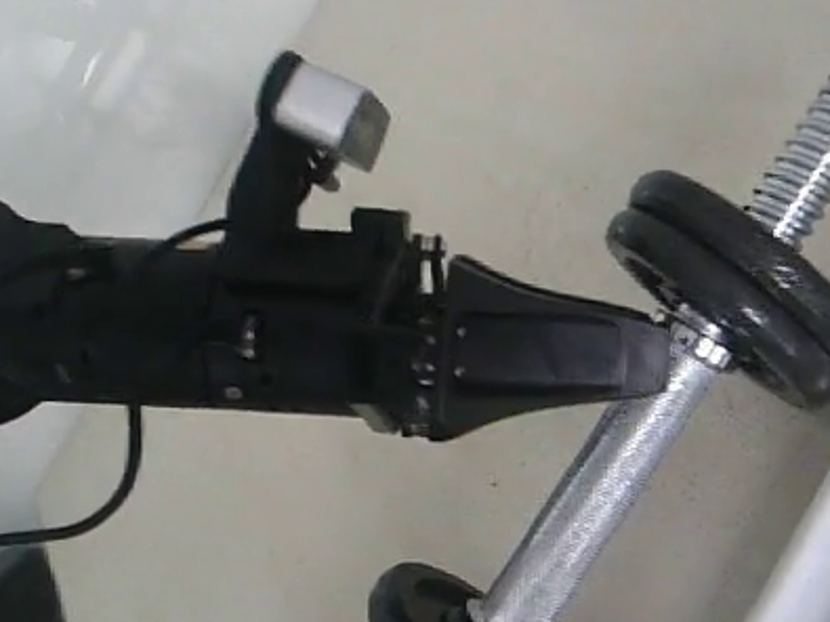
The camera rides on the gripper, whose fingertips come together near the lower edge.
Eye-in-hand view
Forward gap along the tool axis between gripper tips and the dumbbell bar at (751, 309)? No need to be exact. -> 17 centimetres
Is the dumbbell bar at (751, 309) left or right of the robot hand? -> right
